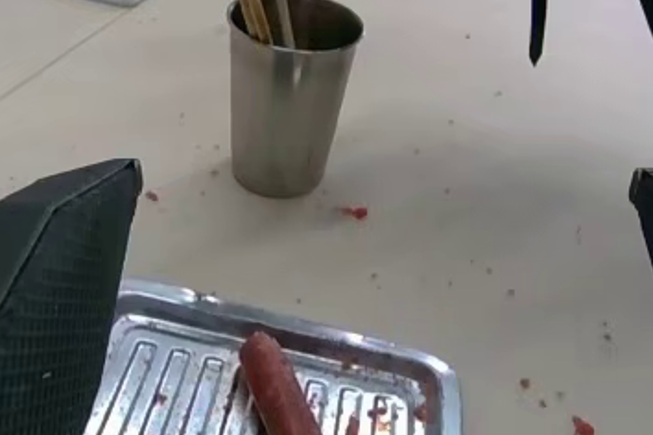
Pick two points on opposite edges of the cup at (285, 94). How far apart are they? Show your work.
Actual span ≈ 5.0 cm
Endpoints: (231, 96), (344, 93)
Span in the image = √((344 - 231)² + (96 - 93)²) = 113 px
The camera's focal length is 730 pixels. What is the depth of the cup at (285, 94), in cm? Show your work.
Depth = focal length × actual span / span in the image = 730 × 5.0 / 113 = 32.3 cm
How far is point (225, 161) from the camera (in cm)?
36.2
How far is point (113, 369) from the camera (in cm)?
24.3
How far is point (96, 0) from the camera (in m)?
0.499
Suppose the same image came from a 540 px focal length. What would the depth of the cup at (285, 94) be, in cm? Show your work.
Depth = focal length × actual span / span in the image = 540 × 5.0 / 113 = 23.9 cm
